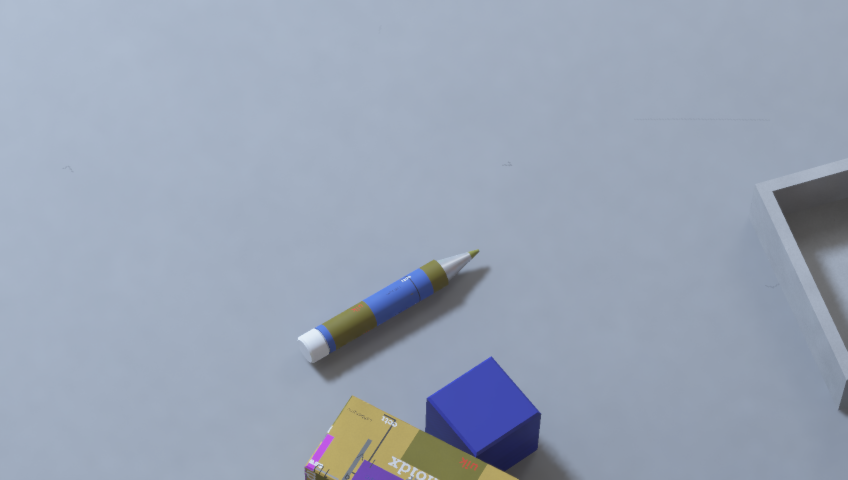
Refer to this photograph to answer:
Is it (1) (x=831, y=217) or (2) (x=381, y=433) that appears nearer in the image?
(2) (x=381, y=433)

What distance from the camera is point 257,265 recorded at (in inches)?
61.40

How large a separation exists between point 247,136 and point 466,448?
23.4cm

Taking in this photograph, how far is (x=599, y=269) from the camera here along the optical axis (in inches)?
61.49

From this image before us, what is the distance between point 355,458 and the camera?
4.780ft

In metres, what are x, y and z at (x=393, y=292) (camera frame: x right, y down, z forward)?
(-0.015, 0.026, 1.535)

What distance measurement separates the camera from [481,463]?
1.457 m

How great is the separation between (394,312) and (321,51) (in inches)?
6.73

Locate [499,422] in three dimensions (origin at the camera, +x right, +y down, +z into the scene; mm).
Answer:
(36, 88, 1469)

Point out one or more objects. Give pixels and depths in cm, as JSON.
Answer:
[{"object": "cube", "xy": [485, 416], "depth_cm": 147.1}]

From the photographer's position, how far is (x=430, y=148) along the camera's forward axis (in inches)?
62.95

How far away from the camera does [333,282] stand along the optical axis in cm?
155.5

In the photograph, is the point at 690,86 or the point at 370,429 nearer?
the point at 370,429

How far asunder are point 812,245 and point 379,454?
266 mm

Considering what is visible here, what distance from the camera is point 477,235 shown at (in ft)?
5.155

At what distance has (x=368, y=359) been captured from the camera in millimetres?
1532

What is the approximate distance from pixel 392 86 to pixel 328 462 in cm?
25.0
